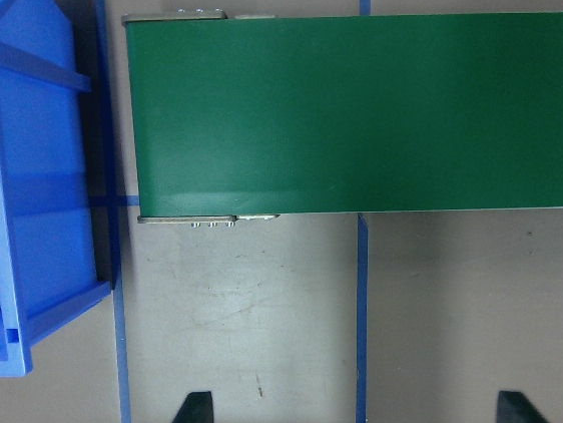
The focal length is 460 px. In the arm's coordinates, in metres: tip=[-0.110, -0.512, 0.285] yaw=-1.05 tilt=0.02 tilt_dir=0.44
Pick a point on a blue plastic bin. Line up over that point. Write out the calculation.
Blue plastic bin: pixel (50, 286)
Where the gripper would land: (338, 264)
Gap right in the picture ~ -0.232 m
Gap up in the picture ~ 0.002 m
Picture right, in the arm's axes = (cos(yaw), sin(yaw)) = (cos(-1.05), sin(-1.05)) = (0.498, -0.867)
Picture up, in the arm's axes = (-sin(yaw), cos(yaw)) = (0.867, 0.498)
Move = gap right * picture right + gap up * picture up = -0.232 * (0.498, -0.867) + 0.002 * (0.867, 0.498) = (-0.114, 0.202) m
Goal = tip + move = (-0.110, -0.512) + (-0.114, 0.202) = (-0.224, -0.310) m
Length of the move = sqrt((-0.114)**2 + 0.202**2) = 0.232 m
Already lined up (within 0.02 m)? 0.232 >= 0.02, so no
